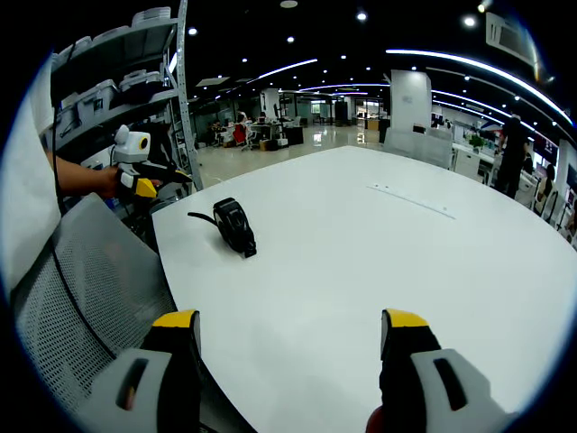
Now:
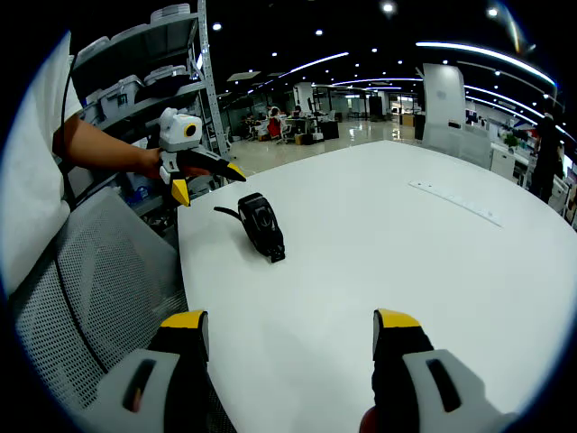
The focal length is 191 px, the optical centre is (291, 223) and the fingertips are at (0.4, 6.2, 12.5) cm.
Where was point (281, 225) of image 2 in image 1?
[252, 225]
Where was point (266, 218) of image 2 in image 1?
[239, 219]
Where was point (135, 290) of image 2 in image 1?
[123, 291]
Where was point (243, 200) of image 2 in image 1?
[218, 204]
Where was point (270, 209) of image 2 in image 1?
[242, 211]
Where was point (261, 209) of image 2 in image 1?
[235, 211]
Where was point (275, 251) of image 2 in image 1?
[248, 248]
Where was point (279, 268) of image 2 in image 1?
[252, 266]
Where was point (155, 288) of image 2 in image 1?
[142, 287]
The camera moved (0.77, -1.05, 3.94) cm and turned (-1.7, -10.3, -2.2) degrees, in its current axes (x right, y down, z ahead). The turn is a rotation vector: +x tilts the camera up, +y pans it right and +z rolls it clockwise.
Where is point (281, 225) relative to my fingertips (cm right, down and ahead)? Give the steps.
Match in image 1: (252, 225)
Lens distortion: small
Corrected for the turn = (252, 225) rotated by (1.7, 10.3, 2.2) degrees = (287, 219)
Parallax in x = 287 - 281 = 6 px, too small to triangulate
Estimated depth ≈ 37.5 cm
Right of the camera = (x - centre x) × depth / focal length = (281 - 291) × 37.5 / 191 = -2.0 cm
Down from the camera = (y - centre y) × depth / focal length = (225 - 223) × 37.5 / 191 = 0.4 cm
From the fingertips = (right, down, depth) - fingertips = (-2.0, 0.4, 37.5) - (0.4, 6.2, 12.5) = (-2.4, -5.8, 25.0) cm
Between the fingers? no
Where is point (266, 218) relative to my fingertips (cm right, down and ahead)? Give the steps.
Match in image 1: (239, 219)
Lens distortion: small
Corrected for the turn = (239, 219) rotated by (1.7, 10.3, 2.2) degrees = (275, 212)
Parallax in x = 275 - 266 = 9 px, too small to triangulate
Estimated depth ≈ 28.8 cm
Right of the camera = (x - centre x) × depth / focal length = (266 - 291) × 28.8 / 191 = -3.8 cm
Down from the camera = (y - centre y) × depth / focal length = (218 - 223) × 28.8 / 191 = -0.8 cm
From the fingertips = (right, down, depth) - fingertips = (-3.8, -0.8, 28.8) - (0.4, 6.2, 12.5) = (-4.2, -7.0, 16.3) cm
Between the fingers? no
